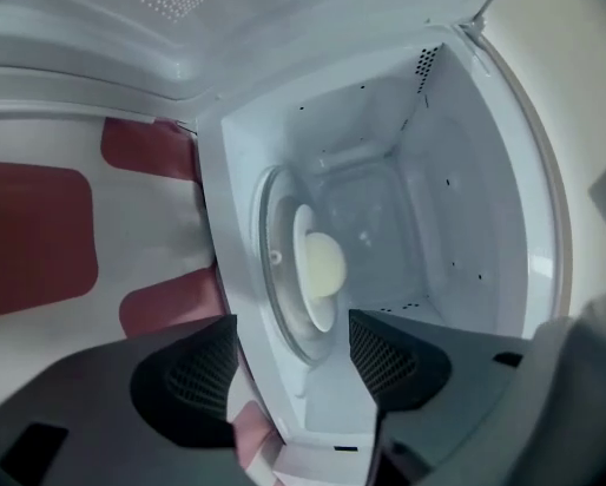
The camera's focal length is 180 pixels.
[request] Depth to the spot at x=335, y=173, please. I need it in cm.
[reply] 32.7
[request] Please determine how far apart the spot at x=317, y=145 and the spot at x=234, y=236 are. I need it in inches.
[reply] 7.8
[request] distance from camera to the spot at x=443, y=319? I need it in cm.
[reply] 23.5
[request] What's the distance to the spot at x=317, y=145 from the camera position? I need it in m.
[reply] 0.239
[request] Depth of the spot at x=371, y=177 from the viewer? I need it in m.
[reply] 0.315
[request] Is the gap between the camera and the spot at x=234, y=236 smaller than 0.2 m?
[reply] Yep
